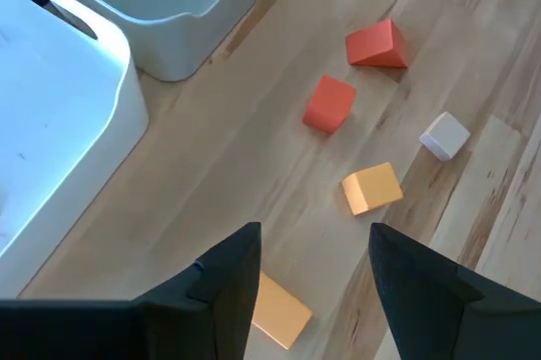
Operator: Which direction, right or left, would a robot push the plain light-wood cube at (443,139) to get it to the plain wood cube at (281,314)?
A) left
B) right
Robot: A) left
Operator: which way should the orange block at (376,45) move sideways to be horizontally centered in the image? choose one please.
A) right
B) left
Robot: B) left
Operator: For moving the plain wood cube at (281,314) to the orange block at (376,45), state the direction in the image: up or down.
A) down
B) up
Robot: B) up
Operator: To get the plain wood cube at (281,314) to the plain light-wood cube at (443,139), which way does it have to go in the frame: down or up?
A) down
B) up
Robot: B) up
